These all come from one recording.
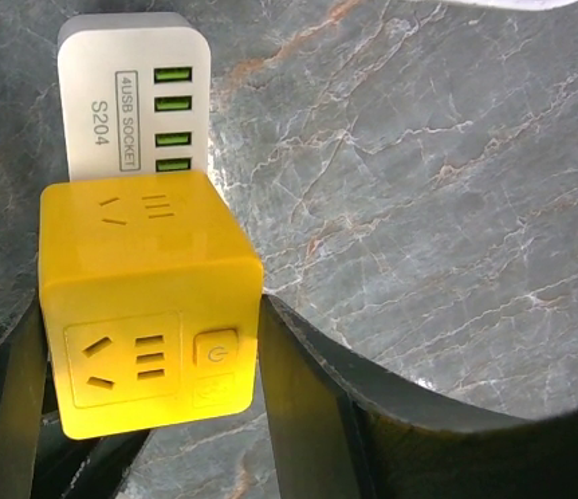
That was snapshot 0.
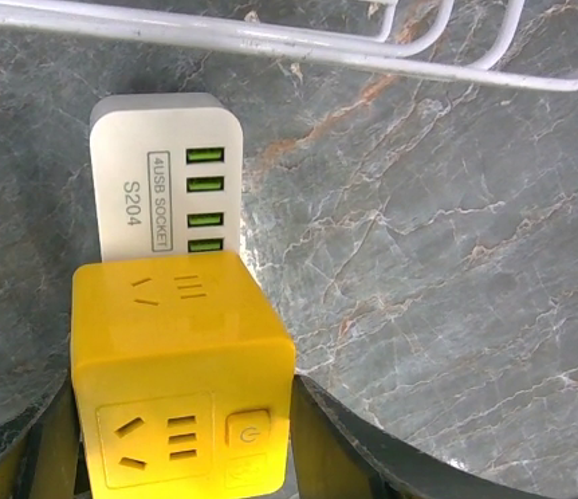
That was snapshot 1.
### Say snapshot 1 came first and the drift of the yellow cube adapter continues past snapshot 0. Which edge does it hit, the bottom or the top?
the top

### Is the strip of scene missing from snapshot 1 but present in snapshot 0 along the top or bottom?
bottom

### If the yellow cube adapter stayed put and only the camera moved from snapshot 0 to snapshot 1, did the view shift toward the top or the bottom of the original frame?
the top

